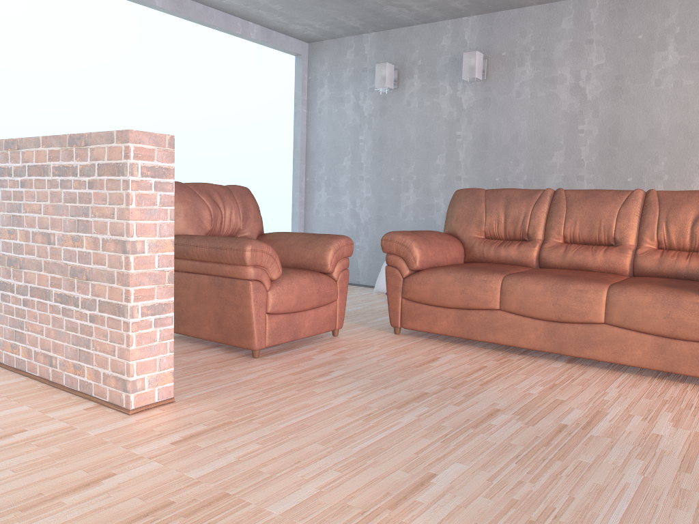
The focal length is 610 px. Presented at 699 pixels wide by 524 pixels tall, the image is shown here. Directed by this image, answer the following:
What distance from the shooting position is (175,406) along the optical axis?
2376mm

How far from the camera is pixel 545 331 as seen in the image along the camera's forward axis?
327 cm

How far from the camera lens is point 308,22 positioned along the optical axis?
5.58 meters

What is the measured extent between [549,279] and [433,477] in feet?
5.78

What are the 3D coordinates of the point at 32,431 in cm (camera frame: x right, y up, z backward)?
(-109, -58, -208)

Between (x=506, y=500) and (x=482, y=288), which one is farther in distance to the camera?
(x=482, y=288)

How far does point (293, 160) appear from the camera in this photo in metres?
6.38

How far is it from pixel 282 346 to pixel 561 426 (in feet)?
5.42

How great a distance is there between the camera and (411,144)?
5.65 metres

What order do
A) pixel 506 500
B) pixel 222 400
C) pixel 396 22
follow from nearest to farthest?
1. pixel 506 500
2. pixel 222 400
3. pixel 396 22

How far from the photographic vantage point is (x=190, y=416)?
228 cm

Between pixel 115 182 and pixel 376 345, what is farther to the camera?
pixel 376 345

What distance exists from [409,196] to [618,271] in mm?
2433

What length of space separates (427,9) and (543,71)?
3.62ft

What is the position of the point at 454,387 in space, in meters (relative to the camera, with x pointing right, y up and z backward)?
(0.48, -0.57, -2.75)

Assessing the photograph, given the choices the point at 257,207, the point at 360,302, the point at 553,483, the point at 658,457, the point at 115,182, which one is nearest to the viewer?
the point at 553,483

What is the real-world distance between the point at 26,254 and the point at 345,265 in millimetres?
1745

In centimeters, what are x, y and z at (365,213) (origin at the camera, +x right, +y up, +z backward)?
(16, 48, -600)

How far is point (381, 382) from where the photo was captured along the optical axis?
2.79 meters

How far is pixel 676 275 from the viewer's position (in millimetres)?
3404

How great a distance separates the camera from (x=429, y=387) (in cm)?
274

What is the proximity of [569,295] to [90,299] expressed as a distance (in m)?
2.31

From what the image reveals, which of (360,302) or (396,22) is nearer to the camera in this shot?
(360,302)
